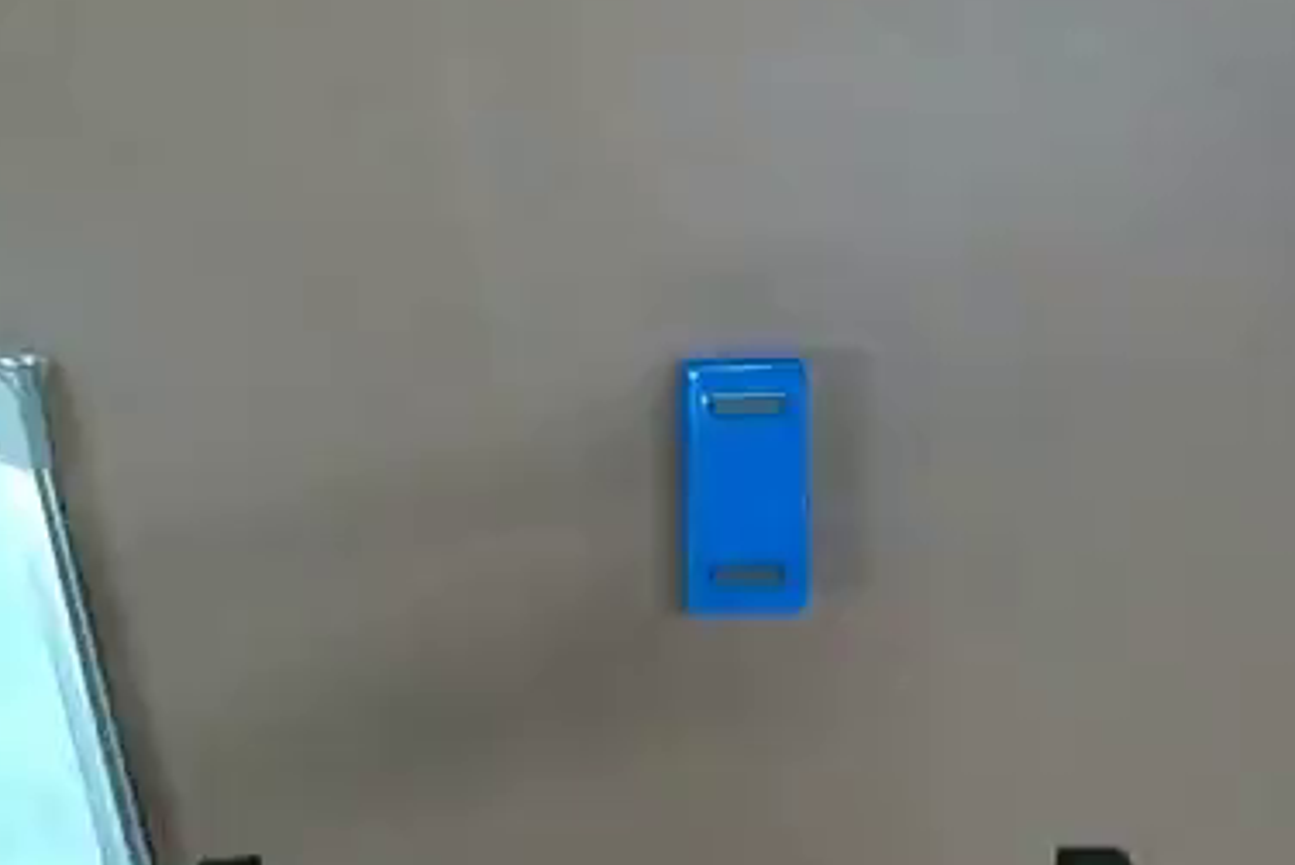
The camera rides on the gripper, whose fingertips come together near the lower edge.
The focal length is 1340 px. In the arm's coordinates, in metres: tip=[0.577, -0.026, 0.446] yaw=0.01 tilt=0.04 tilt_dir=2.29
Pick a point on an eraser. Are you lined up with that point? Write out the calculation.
Eraser: pixel (745, 480)
Spot straight below the gripper: (758, 441)
Gap right in the image ≈ -0.005 m
Gap up in the image ≈ -0.016 m
Image right, in the arm's axes = (cos(yaw), sin(yaw)) = (cos(0.01), sin(0.01)) = (1.000, 0.010)
Image up, in the arm's axes = (-sin(yaw), cos(yaw)) = (-0.010, 1.000)
Move = gap right · image right + gap up · image up = -0.005 · (1.000, 0.010) + (-0.016) · (-0.010, 1.000) = (-0.005, -0.016) m
Target = tip + move = (0.577, -0.026) + (-0.005, -0.016) = (0.572, -0.042) m
Length of the move = √((-0.005)² + (-0.016)²) = 0.017 m
Lined up (within 0.02 m)? 0.017 < 0.02, so yes
